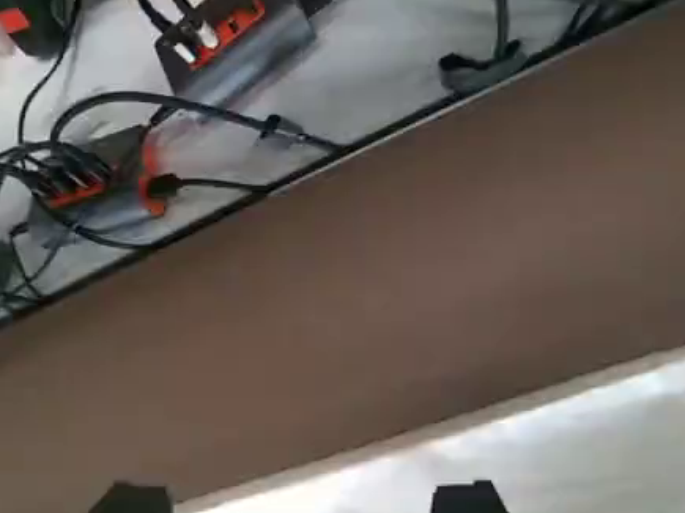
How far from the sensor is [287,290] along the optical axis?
14.83 inches

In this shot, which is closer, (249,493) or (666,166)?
(666,166)

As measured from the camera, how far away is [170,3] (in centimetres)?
41.8

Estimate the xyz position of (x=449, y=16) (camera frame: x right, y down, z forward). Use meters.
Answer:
(0.062, -0.138, 0.363)

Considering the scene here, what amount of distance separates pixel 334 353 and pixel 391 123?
142 mm

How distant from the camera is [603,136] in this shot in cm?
32.6

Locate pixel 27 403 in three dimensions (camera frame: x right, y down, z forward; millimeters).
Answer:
(-230, 108, 437)

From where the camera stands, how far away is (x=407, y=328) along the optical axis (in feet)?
1.146

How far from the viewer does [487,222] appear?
34.1 centimetres

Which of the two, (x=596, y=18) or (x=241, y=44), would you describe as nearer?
(x=596, y=18)

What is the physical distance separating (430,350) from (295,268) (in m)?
0.097

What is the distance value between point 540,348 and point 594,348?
1.06 inches

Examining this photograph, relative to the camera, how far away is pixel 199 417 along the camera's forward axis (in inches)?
15.29

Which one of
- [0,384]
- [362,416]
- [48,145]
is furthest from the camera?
[0,384]

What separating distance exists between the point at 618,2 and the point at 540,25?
0.132 ft

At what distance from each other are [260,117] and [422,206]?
0.124m

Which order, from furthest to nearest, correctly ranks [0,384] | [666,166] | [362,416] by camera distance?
[0,384], [362,416], [666,166]

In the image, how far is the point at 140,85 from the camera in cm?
43.5

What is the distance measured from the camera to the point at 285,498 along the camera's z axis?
0.356 meters

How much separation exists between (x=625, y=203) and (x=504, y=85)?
93 mm

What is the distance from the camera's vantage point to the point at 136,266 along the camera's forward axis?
416mm

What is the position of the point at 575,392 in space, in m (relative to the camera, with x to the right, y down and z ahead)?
(0.121, 0.071, 0.310)

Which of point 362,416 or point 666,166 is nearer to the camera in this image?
point 666,166
